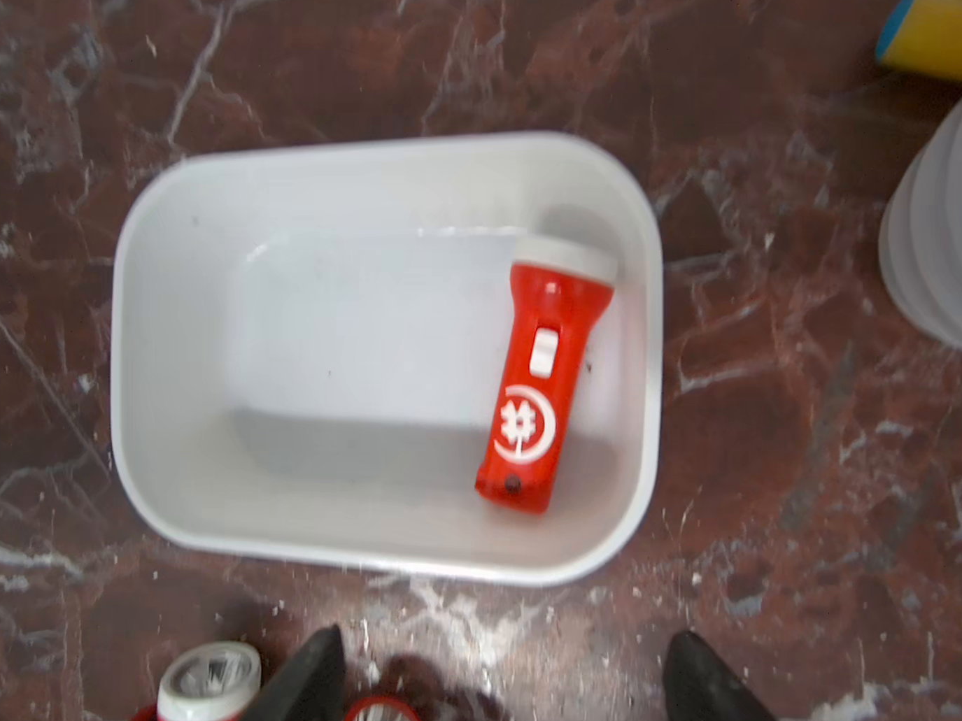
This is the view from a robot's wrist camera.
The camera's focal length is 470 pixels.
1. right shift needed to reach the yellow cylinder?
Yep.
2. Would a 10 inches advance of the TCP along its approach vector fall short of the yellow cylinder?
Nope.
